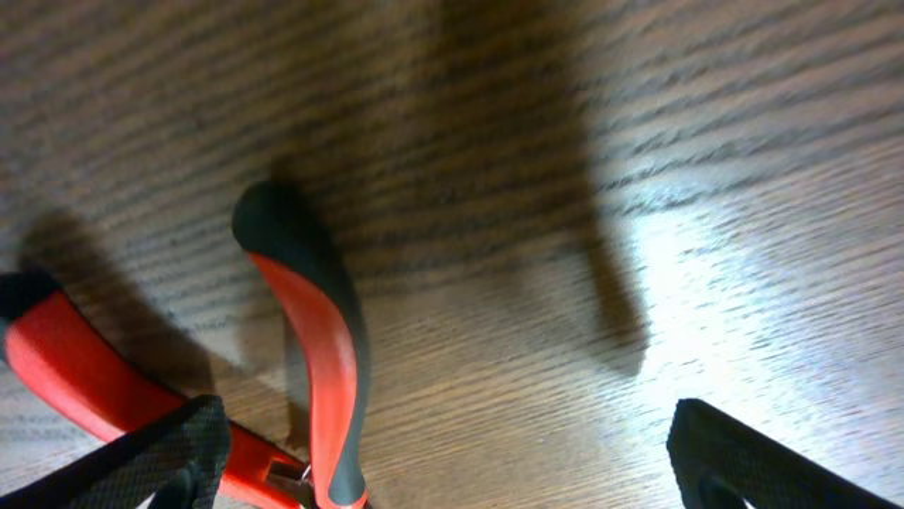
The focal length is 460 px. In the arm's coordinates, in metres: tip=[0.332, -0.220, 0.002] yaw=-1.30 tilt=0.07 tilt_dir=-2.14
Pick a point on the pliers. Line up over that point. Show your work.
Pliers: pixel (64, 361)
Where the gripper would land: (445, 379)
Offset right in the picture ≈ -0.074 m
Offset up in the picture ≈ 0.015 m
Picture right, in the arm's axes = (cos(yaw), sin(yaw)) = (cos(-1.30), sin(-1.30)) = (0.267, -0.964)
Picture up, in the arm's axes = (-sin(yaw), cos(yaw)) = (0.964, 0.267)
Move = offset right × picture right + offset up × picture up = -0.074 × (0.267, -0.964) + 0.015 × (0.964, 0.267) = (-0.005, 0.075) m
Goal = tip + move = (0.332, -0.220) + (-0.005, 0.075) = (0.327, -0.145) m
Length of the move = √((-0.005)² + 0.075²) = 0.075 m
Already lined up (within 0.02 m)? 0.075 ≥ 0.02, so no
